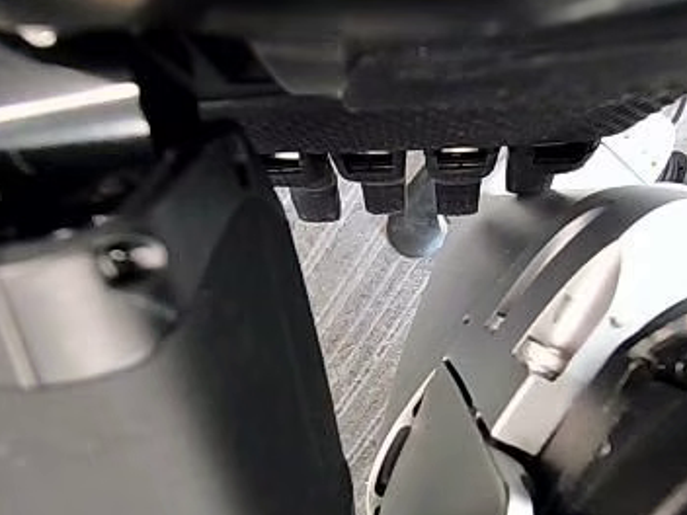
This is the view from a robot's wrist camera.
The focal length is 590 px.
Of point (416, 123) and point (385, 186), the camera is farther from point (385, 186).
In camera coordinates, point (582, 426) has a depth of 9 cm.
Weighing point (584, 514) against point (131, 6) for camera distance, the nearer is point (131, 6).
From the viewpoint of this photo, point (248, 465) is 6 cm away.
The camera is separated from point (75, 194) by 6 cm.
